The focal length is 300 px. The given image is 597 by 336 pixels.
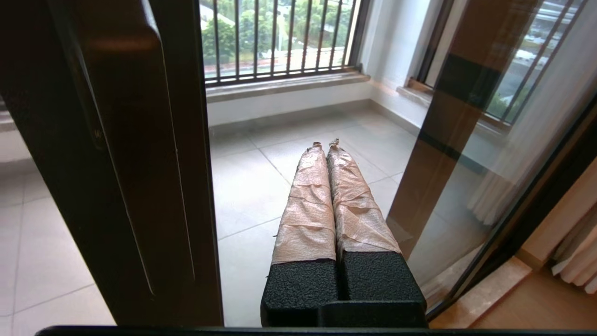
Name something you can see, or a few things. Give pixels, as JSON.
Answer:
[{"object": "stile", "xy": [186, 196]}, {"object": "slim dark handle", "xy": [116, 122]}]

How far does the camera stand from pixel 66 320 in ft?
2.92
